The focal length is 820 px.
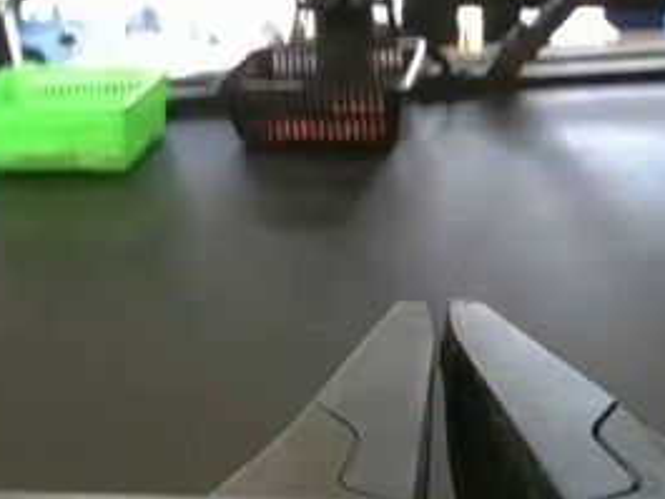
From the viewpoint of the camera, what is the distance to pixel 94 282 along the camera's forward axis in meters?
0.472

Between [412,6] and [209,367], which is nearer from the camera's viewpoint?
[209,367]

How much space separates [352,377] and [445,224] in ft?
1.433

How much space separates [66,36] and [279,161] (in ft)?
6.801

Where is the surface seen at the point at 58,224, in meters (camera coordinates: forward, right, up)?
(0.546, -0.184, 0.017)

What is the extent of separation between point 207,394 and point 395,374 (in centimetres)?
30.2

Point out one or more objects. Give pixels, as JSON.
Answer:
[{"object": "dark mesh basket", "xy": [254, 111]}]

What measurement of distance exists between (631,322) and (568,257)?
2.82 inches

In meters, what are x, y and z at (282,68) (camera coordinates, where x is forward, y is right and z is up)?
(0.717, -0.045, 0.161)

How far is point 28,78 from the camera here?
689mm

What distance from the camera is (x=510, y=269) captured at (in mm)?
456

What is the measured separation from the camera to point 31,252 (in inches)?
20.07

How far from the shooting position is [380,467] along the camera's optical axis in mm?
64

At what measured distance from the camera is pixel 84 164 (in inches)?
24.55

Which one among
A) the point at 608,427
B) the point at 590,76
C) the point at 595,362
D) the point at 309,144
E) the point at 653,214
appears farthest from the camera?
the point at 590,76

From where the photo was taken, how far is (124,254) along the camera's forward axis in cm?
49.9

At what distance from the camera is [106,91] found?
677mm

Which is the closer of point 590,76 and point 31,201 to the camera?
point 31,201
